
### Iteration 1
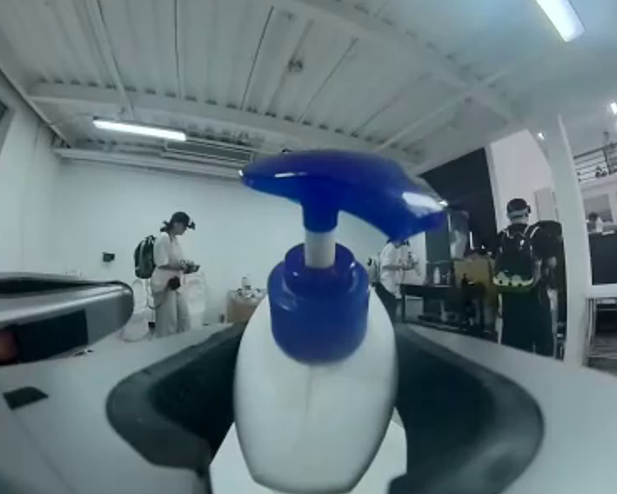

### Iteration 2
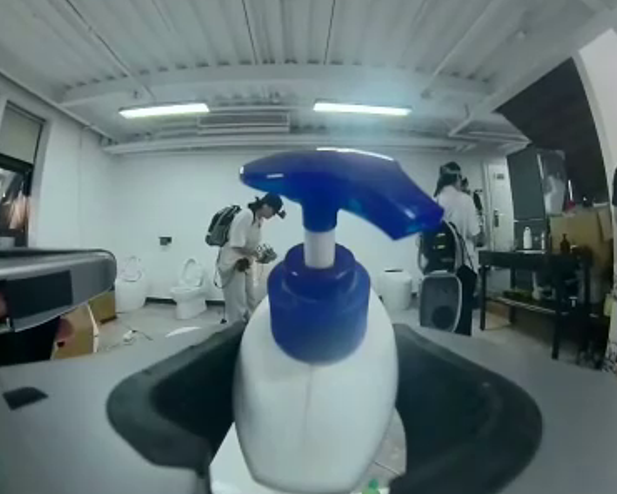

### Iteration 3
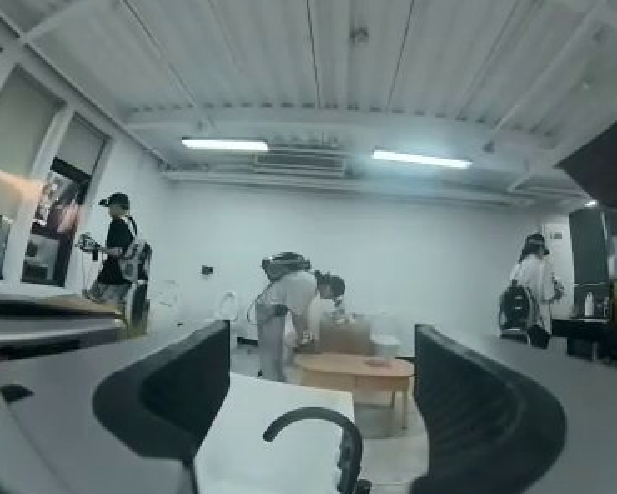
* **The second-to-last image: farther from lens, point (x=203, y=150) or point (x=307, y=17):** point (x=203, y=150)
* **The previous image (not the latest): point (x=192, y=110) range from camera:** 8.0 ft
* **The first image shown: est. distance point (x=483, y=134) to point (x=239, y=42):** 9.4 ft
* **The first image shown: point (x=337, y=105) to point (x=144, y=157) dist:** 9.3 ft
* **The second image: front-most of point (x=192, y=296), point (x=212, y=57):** point (x=212, y=57)
